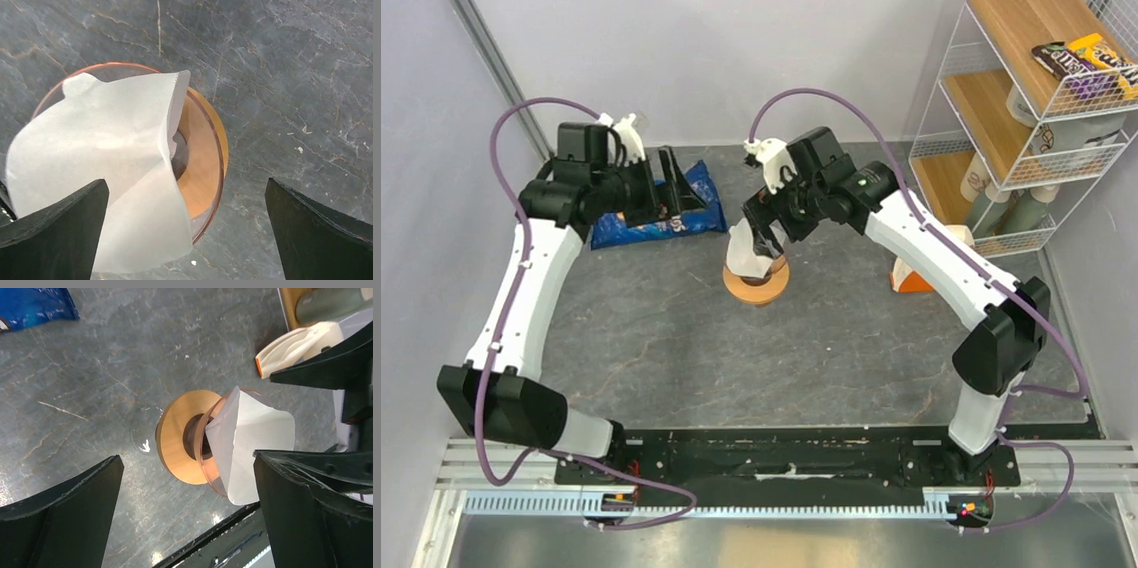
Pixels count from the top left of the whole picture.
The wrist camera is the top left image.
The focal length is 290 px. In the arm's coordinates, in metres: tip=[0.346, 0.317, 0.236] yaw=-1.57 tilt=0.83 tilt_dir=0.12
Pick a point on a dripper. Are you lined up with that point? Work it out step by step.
Dripper: at (203, 166)
Where the gripper would land if it went straight down: (185, 186)
Gap right in the picture ≈ 0.004 m
Gap up in the picture ≈ 0.002 m
Picture right, in the arm's axes = (cos(yaw), sin(yaw)) = (cos(-1.57), sin(-1.57)) = (0.001, -1.000)
Picture up, in the arm's axes = (-sin(yaw), cos(yaw)) = (1.000, 0.001)
Move = gap right × picture right + gap up × picture up = 0.004 × (0.001, -1.000) + 0.002 × (1.000, 0.001) = (0.002, -0.004) m
Target = tip + move = (0.346, 0.317) + (0.002, -0.004) = (0.348, 0.313) m
Distance to move = √(0.002² + (-0.004)²) = 0.004 m
Lined up (within 0.02 m)? 0.004 < 0.02, so yes
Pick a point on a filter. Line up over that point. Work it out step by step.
Filter: at (102, 158)
Where the gripper would land if it went straight down: (185, 186)
Gap right in the picture ≈ -0.038 m
Gap up in the picture ≈ 0.016 m
Picture right, in the arm's axes = (cos(yaw), sin(yaw)) = (cos(-1.57), sin(-1.57)) = (0.001, -1.000)
Picture up, in the arm's axes = (-sin(yaw), cos(yaw)) = (1.000, 0.001)
Move = gap right × picture right + gap up × picture up = -0.038 × (0.001, -1.000) + 0.016 × (1.000, 0.001) = (0.016, 0.038) m
Target = tip + move = (0.346, 0.317) + (0.016, 0.038) = (0.362, 0.355) m
Distance to move = √(0.016² + 0.038²) = 0.041 m
Lined up before moving (within 0.02 m)? 0.041 ≥ 0.02, so no
